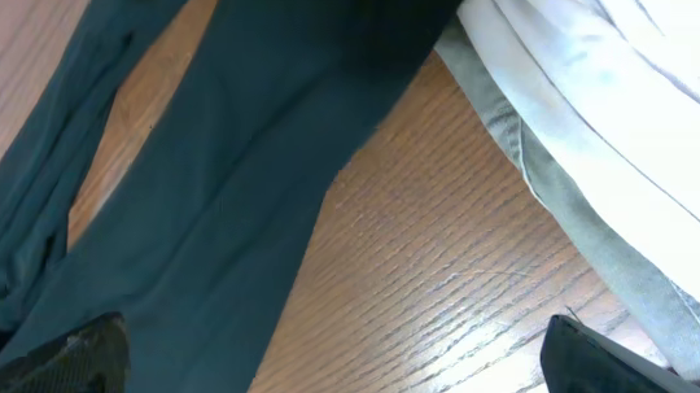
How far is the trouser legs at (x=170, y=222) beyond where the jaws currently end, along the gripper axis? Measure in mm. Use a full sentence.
The remaining forward travel before the fingers are even with the trouser legs at (x=170, y=222) is 170mm.
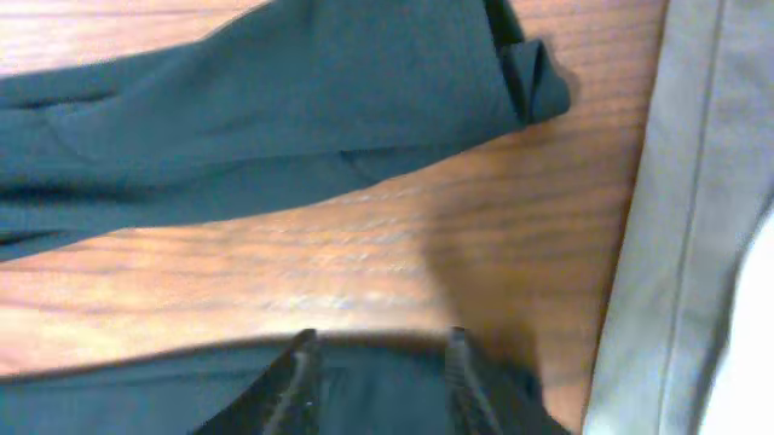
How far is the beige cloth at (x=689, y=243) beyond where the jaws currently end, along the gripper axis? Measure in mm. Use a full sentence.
The remaining forward travel before the fingers are even with the beige cloth at (x=689, y=243) is 30mm.
